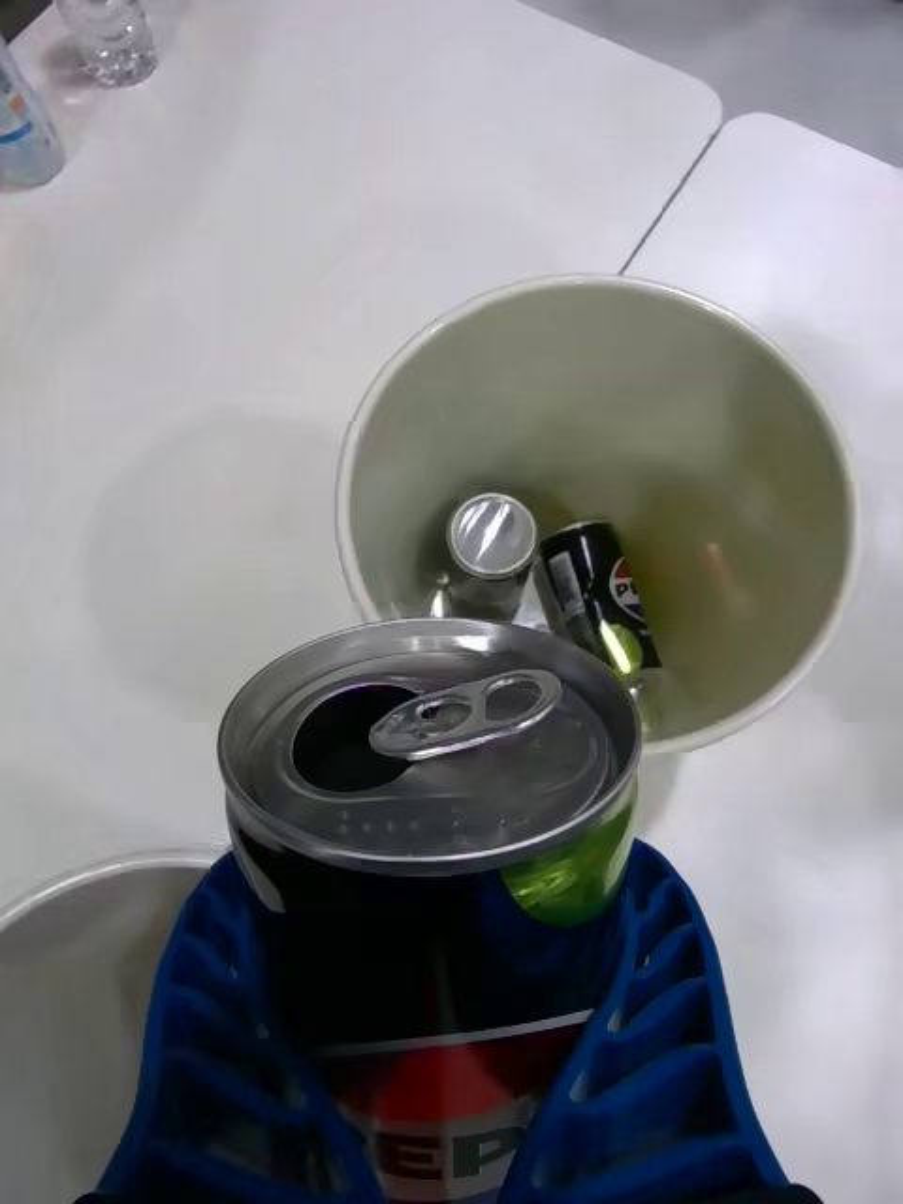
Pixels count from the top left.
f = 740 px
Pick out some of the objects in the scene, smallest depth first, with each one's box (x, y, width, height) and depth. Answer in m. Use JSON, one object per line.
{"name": "white round bin", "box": [0, 852, 213, 352], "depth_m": 0.298}
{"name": "white round bin", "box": [337, 277, 521, 477], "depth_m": 0.380}
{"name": "silver can", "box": [446, 493, 92, 128], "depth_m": 0.438}
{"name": "clear plastic bottle", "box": [56, 0, 102, 87], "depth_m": 0.633}

